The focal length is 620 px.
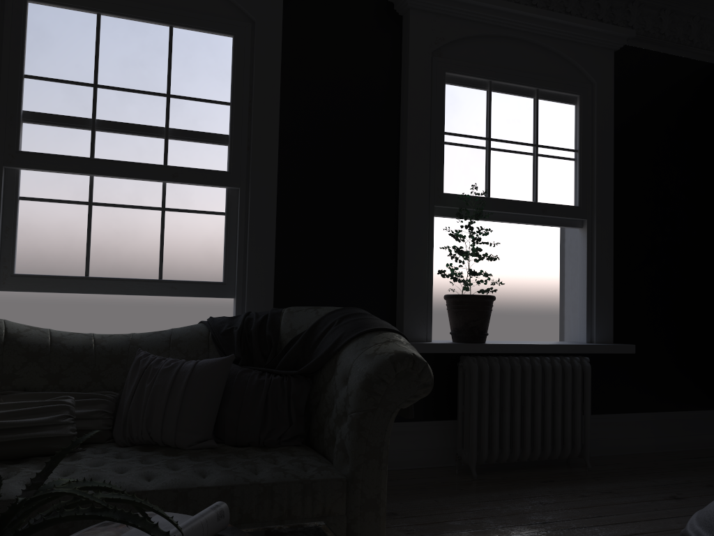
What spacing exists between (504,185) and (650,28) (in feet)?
6.89

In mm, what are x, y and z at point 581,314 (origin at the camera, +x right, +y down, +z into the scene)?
(1810, 274, 4975)

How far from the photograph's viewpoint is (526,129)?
4.83 meters

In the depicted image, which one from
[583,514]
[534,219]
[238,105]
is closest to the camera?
[583,514]

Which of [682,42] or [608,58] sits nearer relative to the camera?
[608,58]

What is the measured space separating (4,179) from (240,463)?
2.30 m

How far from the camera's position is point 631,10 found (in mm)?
5253

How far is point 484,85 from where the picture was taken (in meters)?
4.72

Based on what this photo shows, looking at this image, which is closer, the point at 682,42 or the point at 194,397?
the point at 194,397

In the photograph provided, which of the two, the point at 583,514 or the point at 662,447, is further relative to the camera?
the point at 662,447

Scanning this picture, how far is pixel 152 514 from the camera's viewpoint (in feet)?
4.29

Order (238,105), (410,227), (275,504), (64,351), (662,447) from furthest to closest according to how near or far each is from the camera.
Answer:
(662,447) > (410,227) > (238,105) > (64,351) > (275,504)

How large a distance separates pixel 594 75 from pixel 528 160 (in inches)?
37.1

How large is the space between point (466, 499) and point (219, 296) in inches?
78.5

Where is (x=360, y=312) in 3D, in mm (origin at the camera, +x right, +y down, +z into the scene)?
(16, 167, 3230)

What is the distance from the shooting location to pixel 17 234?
12.0ft

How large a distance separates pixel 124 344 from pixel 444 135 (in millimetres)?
2672

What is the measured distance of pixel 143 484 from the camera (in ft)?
7.78

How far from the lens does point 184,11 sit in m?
3.96

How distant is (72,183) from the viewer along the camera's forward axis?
3768 millimetres

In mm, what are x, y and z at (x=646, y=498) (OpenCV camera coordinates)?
(1800, 1355, 3841)

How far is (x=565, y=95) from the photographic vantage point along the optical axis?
4974 mm

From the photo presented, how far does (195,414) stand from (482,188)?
9.17 feet
